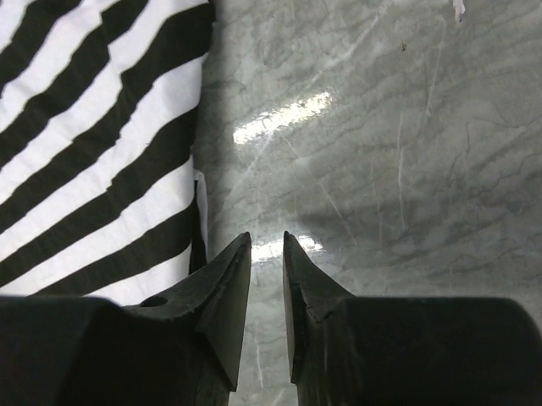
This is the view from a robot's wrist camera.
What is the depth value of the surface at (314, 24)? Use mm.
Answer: 139
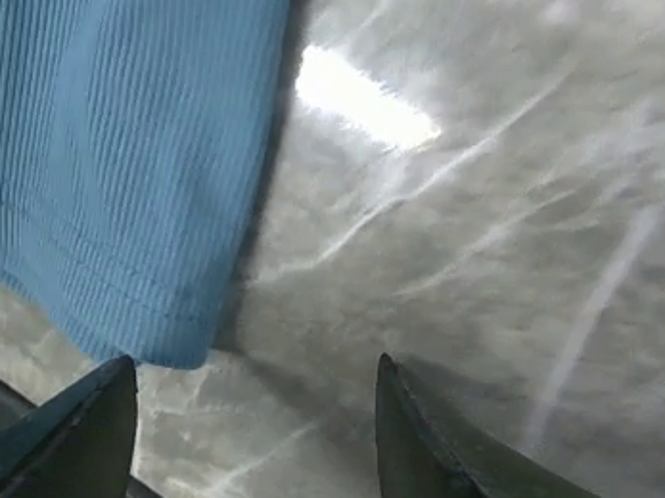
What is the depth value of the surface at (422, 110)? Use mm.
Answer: 137
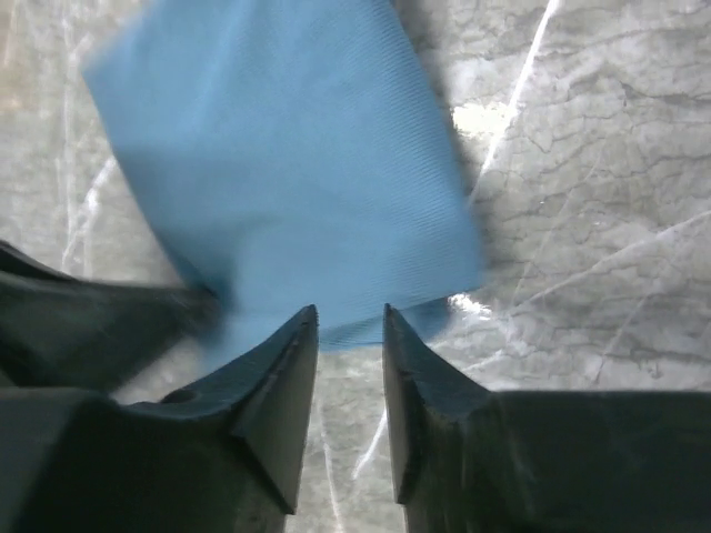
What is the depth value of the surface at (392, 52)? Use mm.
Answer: 172
